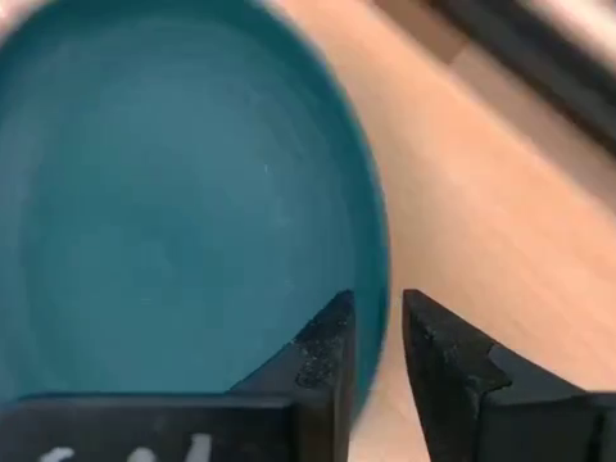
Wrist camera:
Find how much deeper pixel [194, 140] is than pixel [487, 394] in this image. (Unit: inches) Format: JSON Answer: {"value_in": 4.6}
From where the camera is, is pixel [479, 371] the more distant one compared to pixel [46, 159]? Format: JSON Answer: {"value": false}
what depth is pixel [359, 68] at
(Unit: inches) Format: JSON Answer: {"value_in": 6.7}
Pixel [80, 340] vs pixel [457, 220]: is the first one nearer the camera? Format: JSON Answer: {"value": false}
